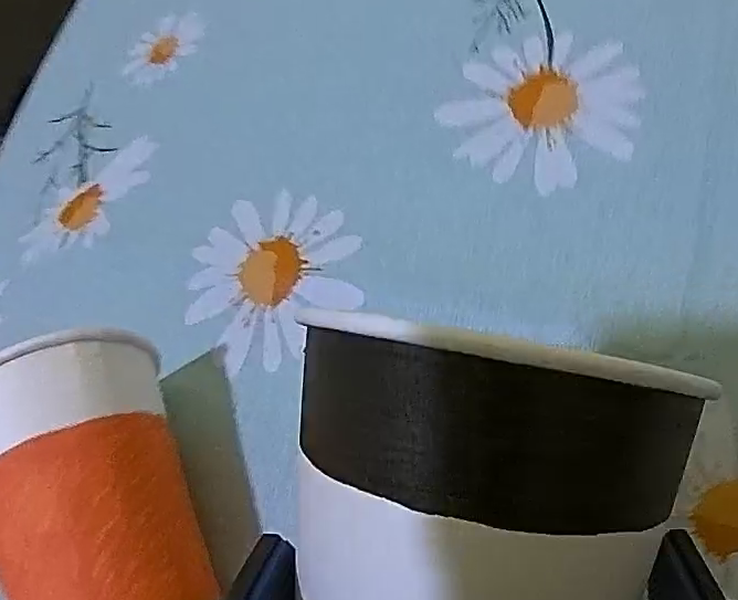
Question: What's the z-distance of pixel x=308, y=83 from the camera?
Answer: 234 mm

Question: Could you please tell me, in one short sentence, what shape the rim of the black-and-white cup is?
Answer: The rim of the black-and-white cup is round.

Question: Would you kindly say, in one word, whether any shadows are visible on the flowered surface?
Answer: Yes

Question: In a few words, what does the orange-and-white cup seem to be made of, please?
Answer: Paper or thin card

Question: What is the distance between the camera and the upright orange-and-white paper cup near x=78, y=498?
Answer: 146 mm

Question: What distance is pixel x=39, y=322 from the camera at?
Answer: 245 mm

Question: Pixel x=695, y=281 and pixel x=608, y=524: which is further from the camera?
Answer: Pixel x=695, y=281

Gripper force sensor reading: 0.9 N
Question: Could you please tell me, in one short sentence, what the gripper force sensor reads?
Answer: The gripper force sensor reads 0.9 N.

